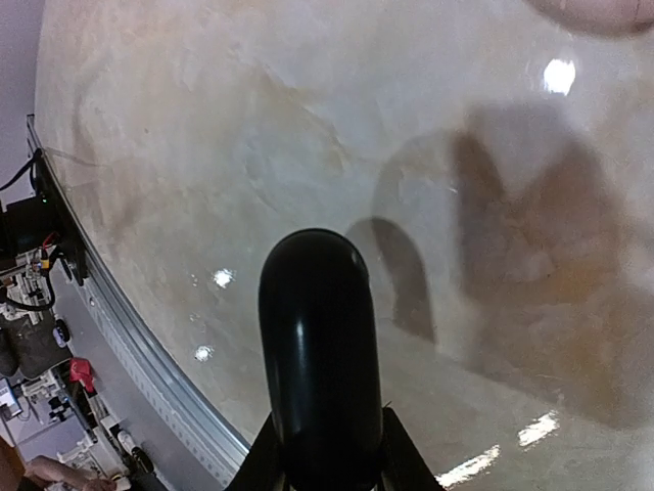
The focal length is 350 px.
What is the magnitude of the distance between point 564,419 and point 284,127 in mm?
141

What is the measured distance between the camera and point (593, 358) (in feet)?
0.261

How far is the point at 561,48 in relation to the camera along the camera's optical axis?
64 mm

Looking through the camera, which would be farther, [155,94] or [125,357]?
[125,357]

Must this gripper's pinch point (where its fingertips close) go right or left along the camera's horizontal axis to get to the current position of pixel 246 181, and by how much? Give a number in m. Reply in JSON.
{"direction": "left", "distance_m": 0.034}

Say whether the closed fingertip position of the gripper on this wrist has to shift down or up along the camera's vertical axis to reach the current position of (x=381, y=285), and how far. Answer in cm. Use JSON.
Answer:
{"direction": "up", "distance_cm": 3.9}

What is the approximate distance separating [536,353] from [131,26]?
10.02 inches

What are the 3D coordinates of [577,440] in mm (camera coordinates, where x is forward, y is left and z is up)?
(87, -87, -68)

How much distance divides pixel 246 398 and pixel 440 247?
0.503 feet

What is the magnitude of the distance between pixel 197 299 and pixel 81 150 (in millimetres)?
191

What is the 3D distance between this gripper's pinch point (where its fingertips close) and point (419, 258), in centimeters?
5.6

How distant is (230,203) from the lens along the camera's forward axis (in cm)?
14.6

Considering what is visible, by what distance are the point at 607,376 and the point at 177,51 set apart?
216 millimetres

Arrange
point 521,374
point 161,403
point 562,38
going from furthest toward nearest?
point 161,403
point 521,374
point 562,38

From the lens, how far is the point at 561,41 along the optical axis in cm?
6.3

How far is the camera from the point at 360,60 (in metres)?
0.095

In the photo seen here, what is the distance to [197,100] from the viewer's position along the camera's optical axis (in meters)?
0.140

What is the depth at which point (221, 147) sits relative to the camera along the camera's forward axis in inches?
5.50

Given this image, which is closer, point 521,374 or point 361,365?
point 361,365

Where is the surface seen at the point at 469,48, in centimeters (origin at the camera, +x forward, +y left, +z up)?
(7.7, -3.7, 5.2)

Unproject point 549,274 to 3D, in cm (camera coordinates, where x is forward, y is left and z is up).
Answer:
(8.3, -6.1, -0.8)

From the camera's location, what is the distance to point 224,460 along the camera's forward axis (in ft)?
0.840

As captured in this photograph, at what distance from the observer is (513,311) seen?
9.2cm

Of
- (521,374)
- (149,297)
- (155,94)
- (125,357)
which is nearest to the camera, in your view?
(521,374)

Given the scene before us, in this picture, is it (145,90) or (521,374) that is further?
(145,90)

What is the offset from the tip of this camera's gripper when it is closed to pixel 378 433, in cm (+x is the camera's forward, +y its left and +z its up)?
(-2.5, -1.0, 1.2)
